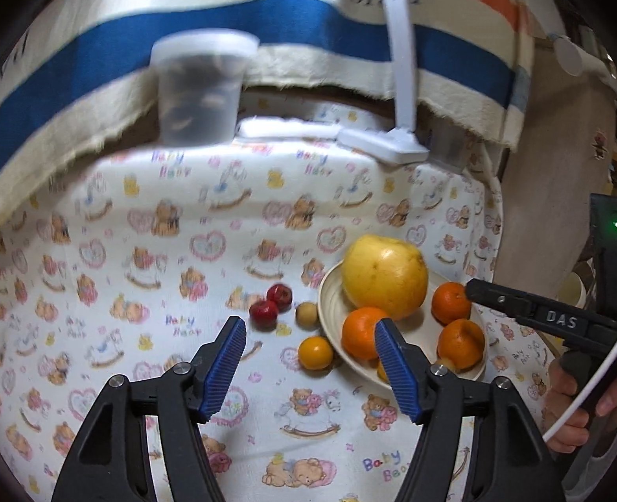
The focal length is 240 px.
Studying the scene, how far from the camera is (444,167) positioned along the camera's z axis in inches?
12.11

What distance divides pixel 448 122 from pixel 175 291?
0.415 m

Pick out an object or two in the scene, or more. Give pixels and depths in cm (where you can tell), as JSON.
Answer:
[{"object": "bear-print cloth", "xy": [152, 271], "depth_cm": 20.7}, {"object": "small yellow-orange fruit", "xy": [315, 352], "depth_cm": 17.6}, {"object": "brown fruit", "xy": [306, 314], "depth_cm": 21.5}, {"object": "cream plate", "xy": [329, 306], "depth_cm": 23.6}, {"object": "big yellow pomelo", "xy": [384, 275], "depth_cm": 20.3}, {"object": "clear plastic cup", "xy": [199, 89]}]

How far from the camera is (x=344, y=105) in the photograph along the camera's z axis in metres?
0.308

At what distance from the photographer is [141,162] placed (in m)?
0.160

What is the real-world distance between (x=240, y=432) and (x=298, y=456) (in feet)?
0.144

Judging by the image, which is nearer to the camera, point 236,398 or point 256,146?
point 236,398

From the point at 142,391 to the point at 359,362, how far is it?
170 mm

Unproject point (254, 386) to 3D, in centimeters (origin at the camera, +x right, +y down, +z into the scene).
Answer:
(-4.2, 10.5, 16.4)

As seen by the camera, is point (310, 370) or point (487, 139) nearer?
point (310, 370)

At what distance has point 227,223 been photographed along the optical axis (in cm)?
21.7

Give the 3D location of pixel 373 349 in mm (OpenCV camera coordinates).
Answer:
(52, 79, 178)

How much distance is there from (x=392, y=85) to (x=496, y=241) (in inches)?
12.19

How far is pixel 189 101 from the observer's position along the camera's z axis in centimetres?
15.9

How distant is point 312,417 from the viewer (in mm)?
148

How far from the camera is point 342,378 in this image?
0.594 feet

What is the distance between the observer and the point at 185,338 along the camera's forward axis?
0.615 feet

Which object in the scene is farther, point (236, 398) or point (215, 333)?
point (215, 333)
